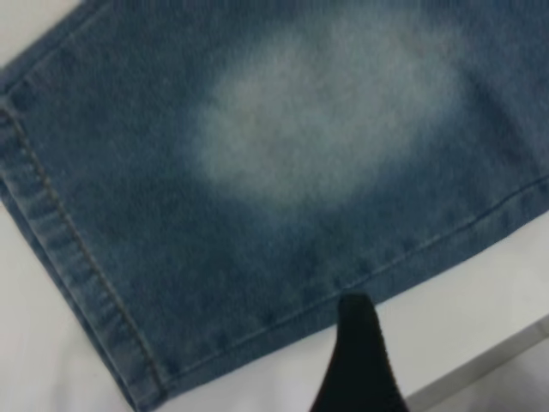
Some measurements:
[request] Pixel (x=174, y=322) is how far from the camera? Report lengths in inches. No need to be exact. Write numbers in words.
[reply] ten inches
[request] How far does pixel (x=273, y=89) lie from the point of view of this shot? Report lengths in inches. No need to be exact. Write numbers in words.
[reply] ten inches
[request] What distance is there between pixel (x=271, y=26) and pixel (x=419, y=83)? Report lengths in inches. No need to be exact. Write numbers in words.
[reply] three inches
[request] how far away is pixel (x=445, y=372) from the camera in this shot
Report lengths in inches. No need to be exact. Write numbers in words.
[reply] eleven inches
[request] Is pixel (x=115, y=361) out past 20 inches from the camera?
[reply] nope
